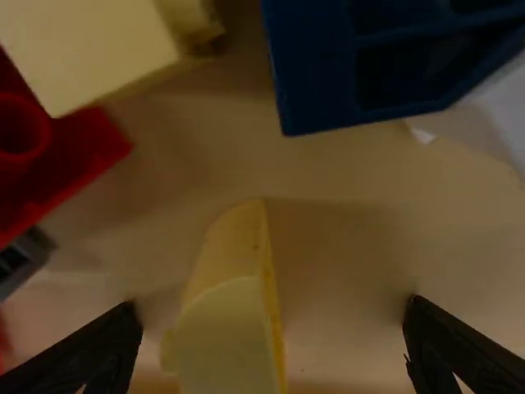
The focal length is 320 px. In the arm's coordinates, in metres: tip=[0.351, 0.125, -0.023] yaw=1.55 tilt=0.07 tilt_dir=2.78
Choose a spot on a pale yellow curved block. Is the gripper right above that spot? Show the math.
Pale yellow curved block: pixel (230, 329)
Going straight down, the gripper lands at: (271, 316)
Error right in the image ≈ -0.008 m
Error up in the image ≈ 0.026 m (as if seen from straight overhead; perspective puts the point's pixel below the landing spot)
Image right, in the arm's axes = (cos(yaw), sin(yaw)) = (cos(1.55), sin(1.55)) = (0.021, 1.000)
Image up, in the arm's axes = (-sin(yaw), cos(yaw)) = (-1.000, 0.021)
Move = error right * image right + error up * image up = -0.008 * (0.021, 1.000) + 0.026 * (-1.000, 0.021) = (-0.026, -0.007) m
Target = tip + move = (0.351, 0.125) + (-0.026, -0.007) = (0.325, 0.118) m
Length of the move = sqrt((-0.026)^2 + (-0.007)^2) = 0.027 m
Lined up (within 0.02 m)? 0.027 >= 0.02, so no
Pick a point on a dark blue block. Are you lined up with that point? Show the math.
Dark blue block: pixel (328, 74)
Going straight down, the gripper lands at: (271, 316)
Error right in the image ≈ 0.007 m
Error up in the image ≈ 0.067 m
Image right, in the arm's axes = (cos(yaw), sin(yaw)) = (cos(1.55), sin(1.55)) = (0.021, 1.000)
Image up, in the arm's axes = (-sin(yaw), cos(yaw)) = (-1.000, 0.021)
Move = error right * image right + error up * image up = 0.007 * (0.021, 1.000) + 0.067 * (-1.000, 0.021) = (-0.067, 0.008) m
Target = tip + move = (0.351, 0.125) + (-0.067, 0.008) = (0.284, 0.133) m
Length of the move = sqrt((-0.067)^2 + 0.008^2) = 0.067 m
Lined up (within 0.02 m)? 0.067 >= 0.02, so no
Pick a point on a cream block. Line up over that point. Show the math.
Cream block: pixel (91, 49)
Going straight down, the gripper lands at: (271, 316)
Error right in the image ≈ -0.021 m
Error up in the image ≈ 0.070 m
Image right, in the arm's axes = (cos(yaw), sin(yaw)) = (cos(1.55), sin(1.55)) = (0.021, 1.000)
Image up, in the arm's axes = (-sin(yaw), cos(yaw)) = (-1.000, 0.021)
Move = error right * image right + error up * image up = -0.021 * (0.021, 1.000) + 0.070 * (-1.000, 0.021) = (-0.070, -0.020) m
Target = tip + move = (0.351, 0.125) + (-0.070, -0.020) = (0.281, 0.105) m
Length of the move = sqrt((-0.070)^2 + (-0.020)^2) = 0.073 m
Already lined up (within 0.02 m)? 0.073 >= 0.02, so no
